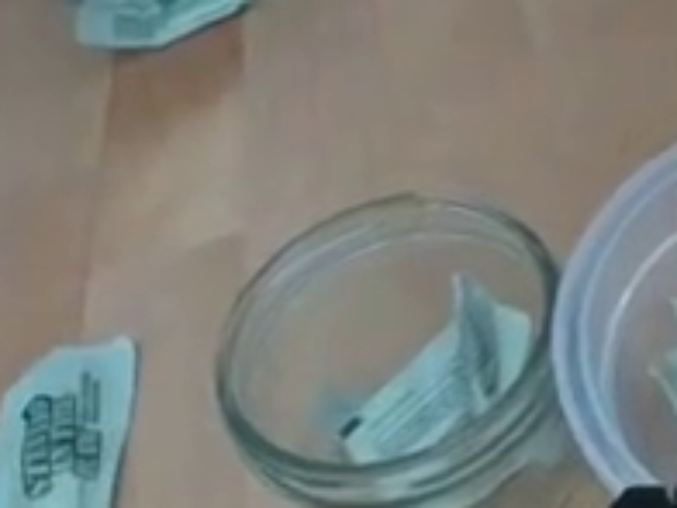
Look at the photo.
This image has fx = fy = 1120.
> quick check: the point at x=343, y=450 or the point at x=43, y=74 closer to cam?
The point at x=343, y=450 is closest.
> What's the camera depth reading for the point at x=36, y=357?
Depth: 32.5cm.
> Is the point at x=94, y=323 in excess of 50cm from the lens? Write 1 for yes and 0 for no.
0
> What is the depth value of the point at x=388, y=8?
Around 38.3cm.
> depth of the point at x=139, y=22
Somewhere near 41.3cm.
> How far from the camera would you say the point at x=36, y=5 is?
That's 45.6cm.
